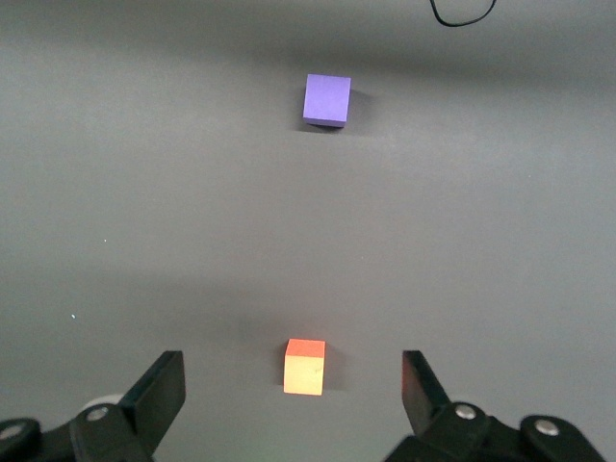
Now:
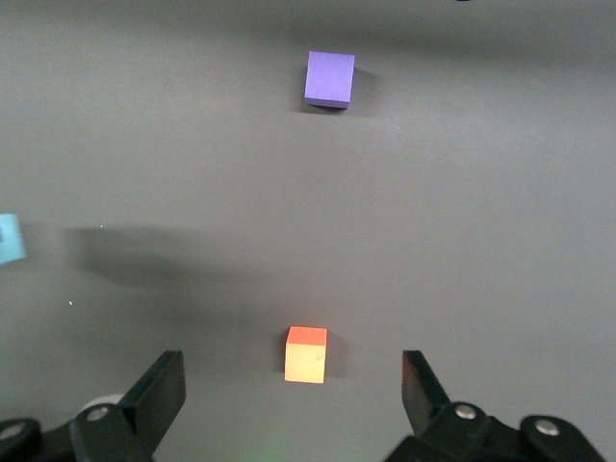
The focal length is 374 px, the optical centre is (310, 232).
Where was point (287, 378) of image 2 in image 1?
[286, 390]
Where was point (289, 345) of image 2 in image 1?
[288, 357]
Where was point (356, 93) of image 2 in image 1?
[352, 113]
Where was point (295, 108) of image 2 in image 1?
[293, 127]
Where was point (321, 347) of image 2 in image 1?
[320, 360]
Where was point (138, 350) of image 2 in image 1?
[138, 363]
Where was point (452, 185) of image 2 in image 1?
[446, 200]
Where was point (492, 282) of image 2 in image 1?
[486, 295]
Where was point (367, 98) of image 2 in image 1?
[363, 118]
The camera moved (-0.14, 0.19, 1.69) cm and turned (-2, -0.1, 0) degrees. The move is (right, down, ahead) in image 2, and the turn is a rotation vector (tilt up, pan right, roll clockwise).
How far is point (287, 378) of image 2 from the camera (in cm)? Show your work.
In image 1: (286, 390)
Lens distortion: small
Without the rotation = (286, 390) rotated by (2, 0.1, 0) degrees = (287, 375)
Parallax in y = 375 - 378 = -3 px, too small to triangulate
Depth by eye ≈ 57.3 cm
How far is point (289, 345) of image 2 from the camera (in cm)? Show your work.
In image 1: (288, 357)
Lens distortion: small
Without the rotation = (288, 357) rotated by (2, 0.1, 0) degrees = (289, 343)
Parallax in y = 343 - 345 = -2 px, too small to triangulate
Depth by eye ≈ 56.6 cm
